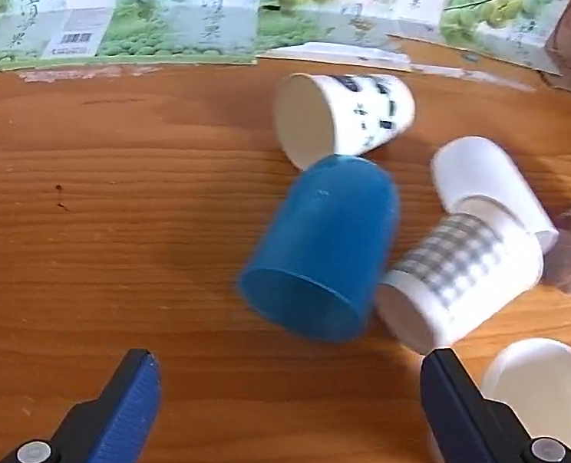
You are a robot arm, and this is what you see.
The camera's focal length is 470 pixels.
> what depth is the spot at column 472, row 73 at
approximately 18.0in
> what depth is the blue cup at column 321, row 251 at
approximately 9.4in
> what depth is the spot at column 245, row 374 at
approximately 10.2in
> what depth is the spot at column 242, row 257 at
approximately 11.9in
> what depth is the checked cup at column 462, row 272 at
approximately 9.6in
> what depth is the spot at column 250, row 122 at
approximately 14.6in
